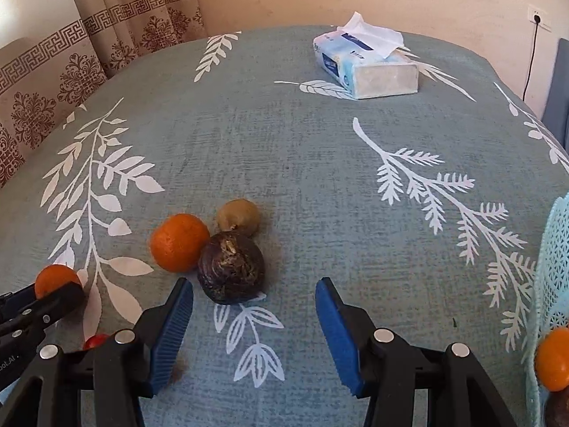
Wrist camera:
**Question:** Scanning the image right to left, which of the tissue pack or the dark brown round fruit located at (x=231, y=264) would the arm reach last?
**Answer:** The dark brown round fruit.

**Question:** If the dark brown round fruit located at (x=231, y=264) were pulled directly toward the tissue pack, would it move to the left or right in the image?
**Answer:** Right.

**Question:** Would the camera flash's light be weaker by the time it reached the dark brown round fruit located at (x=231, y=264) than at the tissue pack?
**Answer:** No.

